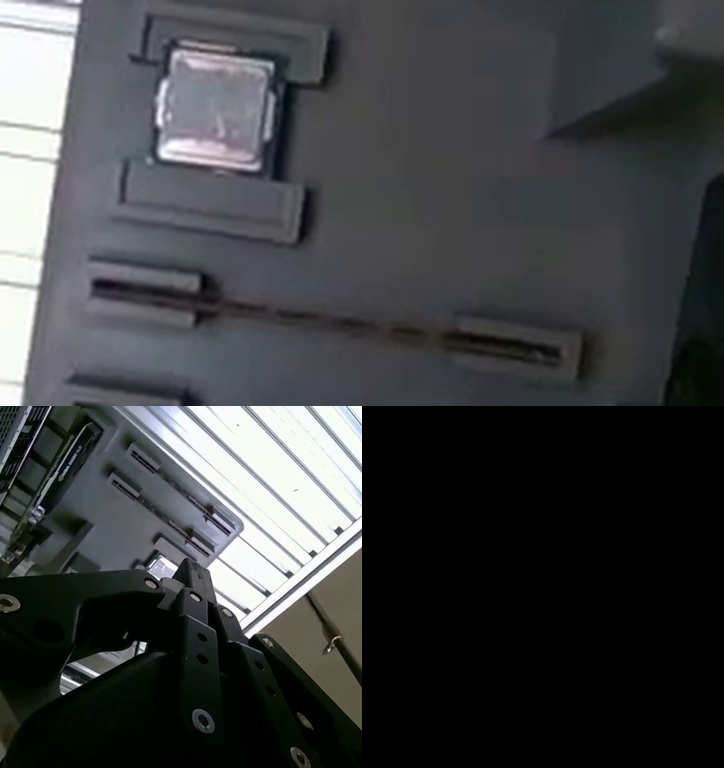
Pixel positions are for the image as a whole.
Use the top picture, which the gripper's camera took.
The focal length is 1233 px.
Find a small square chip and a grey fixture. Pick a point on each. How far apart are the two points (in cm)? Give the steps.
Small square chip: at (218, 109), depth ≈ 35.7 cm
Grey fixture: at (648, 280), depth ≈ 36.9 cm
Difference across the image ≈ 13.8 cm
Depth difference = 36.9 - 35.7 = 1.2 cm
Total distance = √(difference across the image² + depth difference²) = √(13.8² + 1.2²) = 13.9 cm
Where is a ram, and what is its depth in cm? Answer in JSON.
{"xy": [330, 320], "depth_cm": 36.7}
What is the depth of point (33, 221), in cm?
37.4
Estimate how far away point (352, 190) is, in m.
0.369
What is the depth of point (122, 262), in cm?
35.8
